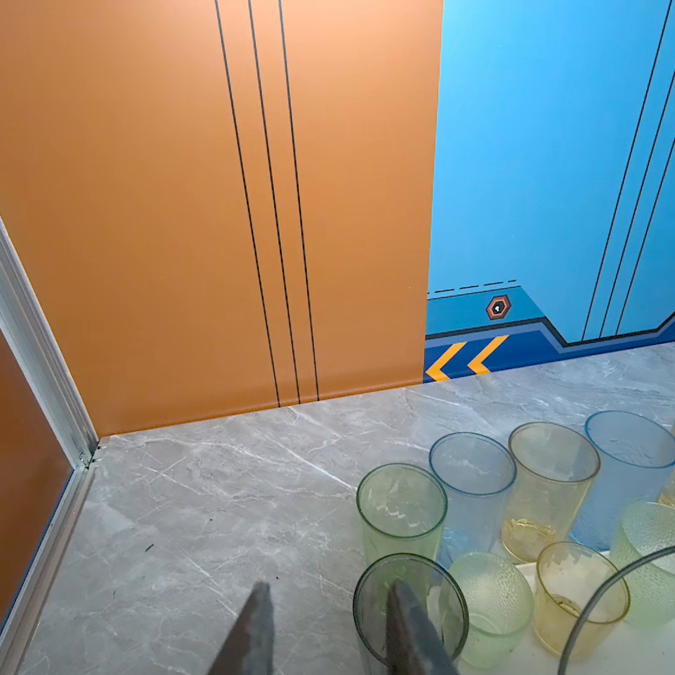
Which way should I jog the tool to line it up with the green dimpled tumbler @ (x=402, y=494), left or right?
(A) left (B) right
Answer: (B)
How far in front of the end effector tip, along its axis, is the green dimpled tumbler @ (x=402, y=494)?
(A) 0.115 m (B) 0.175 m (C) 0.266 m
Answer: (C)
